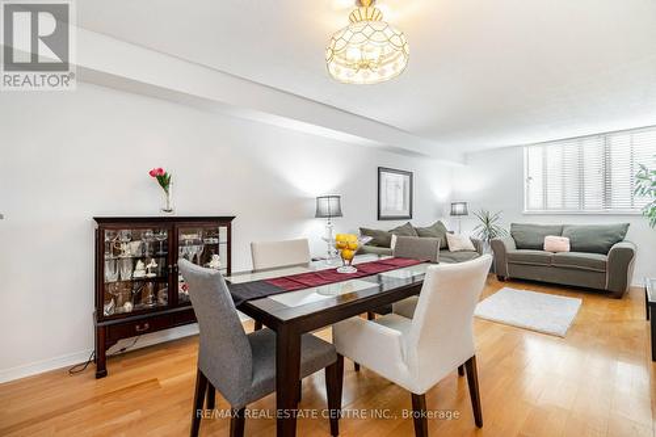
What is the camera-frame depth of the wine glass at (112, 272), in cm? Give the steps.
Opposite edges: (110, 259), (112, 282)
Real span parallel to the image plane ≈ 17.1 cm
Span in the image = √((112 − 110)² + (282 − 259)²) = 23 px
Focal length ≈ 300 px
Depth = focal length × real span / span in the image = 300 × 17.1 / 23 = 223.0 cm
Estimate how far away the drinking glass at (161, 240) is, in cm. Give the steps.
Opposite edges: (160, 228), (160, 255)
Real span parallel to the image plane ≈ 21.7 cm
Span in the image = 255 − 228 = 27 px
Depth = focal length × real span / span in the image = 300 × 21.7 / 27 = 241.1 cm
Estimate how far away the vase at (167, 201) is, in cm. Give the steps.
Opposite edges: (165, 188), (168, 213)
Real span parallel to the image plane ≈ 22.3 cm
Span in the image = √((168 − 165)² + (213 − 188)²) = 25 px
Depth = focal length × real span / span in the image = 300 × 22.3 / 25 = 267.6 cm
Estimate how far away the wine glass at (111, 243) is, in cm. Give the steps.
Opposite edges: (111, 229), (111, 257)
Real span parallel to the image plane ≈ 21.4 cm
Span in the image = 257 − 229 = 28 px
Depth = focal length × real span / span in the image = 300 × 21.4 / 28 = 229.3 cm
